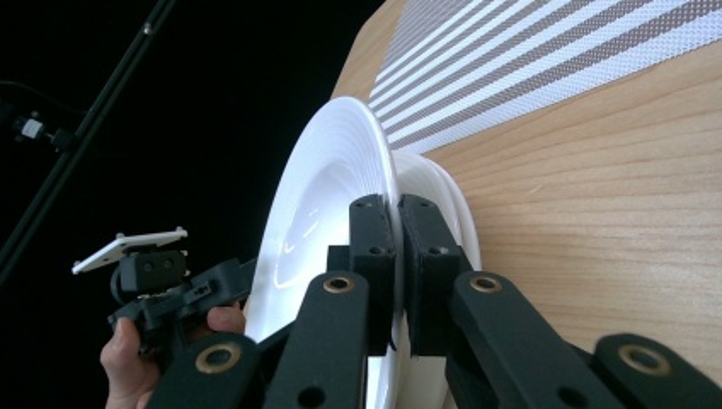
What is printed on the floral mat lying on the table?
The mat is not floral; it has a pattern of stripes.

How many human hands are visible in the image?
One human hand is visible.

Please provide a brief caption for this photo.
A black gripper grasps the rim of a white dish above a wooden table with a striped placemat.

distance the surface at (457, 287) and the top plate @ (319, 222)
Around 17.7 centimetres.

